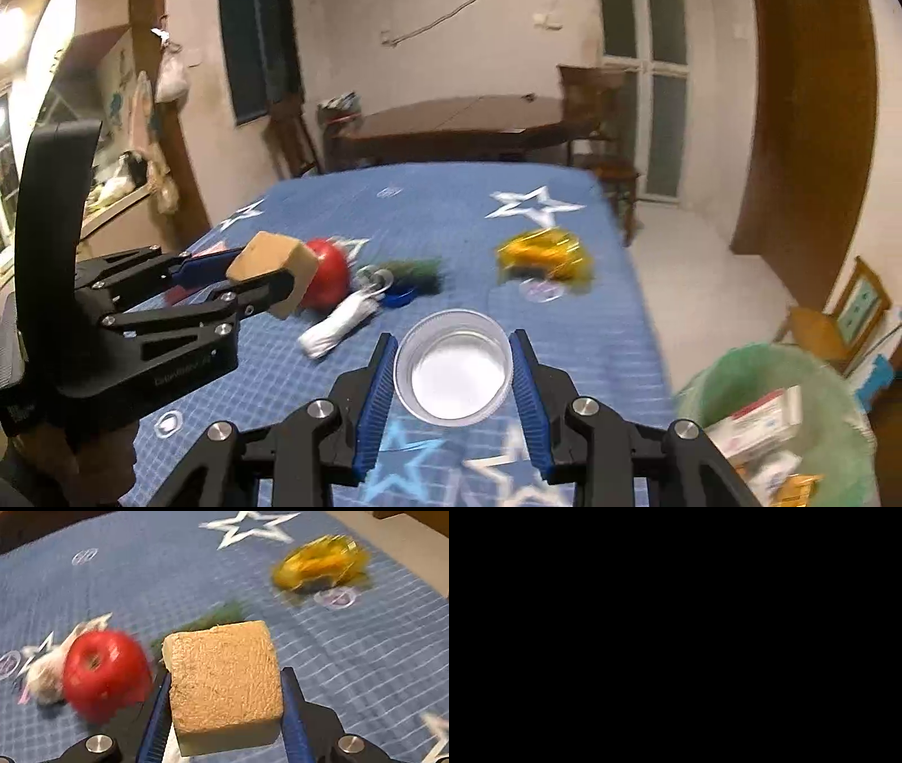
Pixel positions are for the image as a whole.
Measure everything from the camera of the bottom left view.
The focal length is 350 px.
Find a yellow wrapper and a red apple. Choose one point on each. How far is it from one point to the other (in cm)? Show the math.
Yellow wrapper: at (319, 563), depth ≈ 37.0 cm
Red apple: at (107, 674), depth ≈ 24.1 cm
Gap across the image ≈ 20.9 cm
Depth gap = 37.0 - 24.1 = 12.9 cm
Total distance = √(gap across the image² + depth gap²) = √(20.9² + 12.9²) = 24.6 cm
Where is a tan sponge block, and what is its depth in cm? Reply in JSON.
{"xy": [223, 685], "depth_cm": 11.0}
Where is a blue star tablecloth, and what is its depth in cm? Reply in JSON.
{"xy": [384, 657], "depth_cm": 28.4}
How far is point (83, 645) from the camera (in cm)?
26.0
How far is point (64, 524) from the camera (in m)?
0.992
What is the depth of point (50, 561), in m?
0.544
